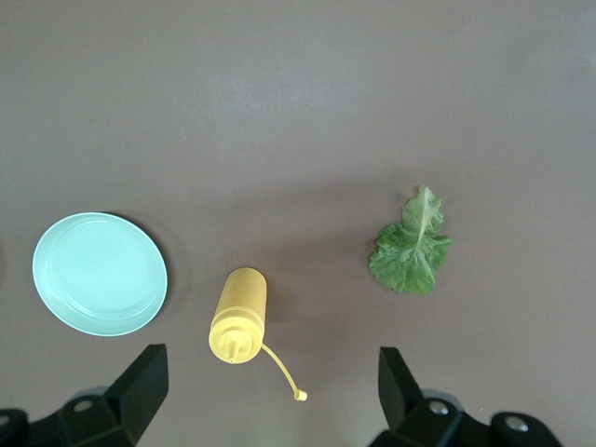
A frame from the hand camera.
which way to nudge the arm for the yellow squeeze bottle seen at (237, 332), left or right Left
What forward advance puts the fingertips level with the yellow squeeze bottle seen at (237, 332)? 232 mm
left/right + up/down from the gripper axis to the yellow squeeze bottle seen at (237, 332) 58 mm to the left, 89 mm down
